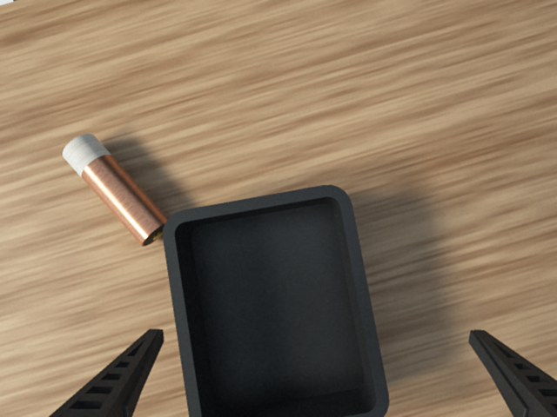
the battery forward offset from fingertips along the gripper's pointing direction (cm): 10
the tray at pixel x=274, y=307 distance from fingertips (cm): 9
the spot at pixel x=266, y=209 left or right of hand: left
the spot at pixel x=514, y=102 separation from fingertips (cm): 19
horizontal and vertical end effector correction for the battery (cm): 10 to the left and 3 up
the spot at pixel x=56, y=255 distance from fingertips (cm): 18
